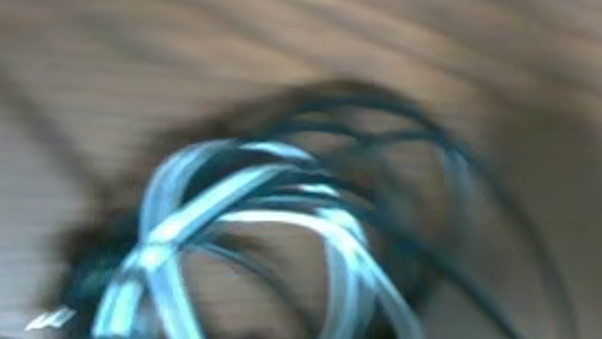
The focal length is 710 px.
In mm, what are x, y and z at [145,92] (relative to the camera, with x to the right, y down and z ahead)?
(-48, -24, 231)

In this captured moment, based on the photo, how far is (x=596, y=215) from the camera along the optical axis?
36.1 centimetres

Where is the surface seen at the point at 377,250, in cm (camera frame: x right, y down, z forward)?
(3.1, 3.2, 28.2)

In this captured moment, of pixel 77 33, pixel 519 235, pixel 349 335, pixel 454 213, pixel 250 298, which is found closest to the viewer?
pixel 77 33

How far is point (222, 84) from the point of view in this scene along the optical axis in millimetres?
245

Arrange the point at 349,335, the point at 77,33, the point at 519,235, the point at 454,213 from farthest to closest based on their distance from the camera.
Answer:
the point at 519,235
the point at 454,213
the point at 349,335
the point at 77,33

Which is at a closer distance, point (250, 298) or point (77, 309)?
point (77, 309)

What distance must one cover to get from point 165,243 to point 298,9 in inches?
3.83

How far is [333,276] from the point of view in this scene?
0.894 ft

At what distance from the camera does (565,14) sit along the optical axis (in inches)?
13.36

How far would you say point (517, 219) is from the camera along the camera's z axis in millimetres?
327

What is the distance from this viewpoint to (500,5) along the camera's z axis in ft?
1.034

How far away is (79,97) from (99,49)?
0.016 m

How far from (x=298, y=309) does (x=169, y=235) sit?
6.8 cm

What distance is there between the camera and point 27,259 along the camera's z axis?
0.216m

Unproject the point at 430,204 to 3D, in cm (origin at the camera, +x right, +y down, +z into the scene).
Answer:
(5.5, 1.5, 29.8)

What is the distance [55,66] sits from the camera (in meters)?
0.217

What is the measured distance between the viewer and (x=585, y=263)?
35.7cm

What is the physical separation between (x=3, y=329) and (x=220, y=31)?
0.112 metres

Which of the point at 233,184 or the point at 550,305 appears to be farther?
the point at 550,305

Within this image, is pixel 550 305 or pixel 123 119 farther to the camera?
pixel 550 305

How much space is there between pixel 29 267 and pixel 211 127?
70mm

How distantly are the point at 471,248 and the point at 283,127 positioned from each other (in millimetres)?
110
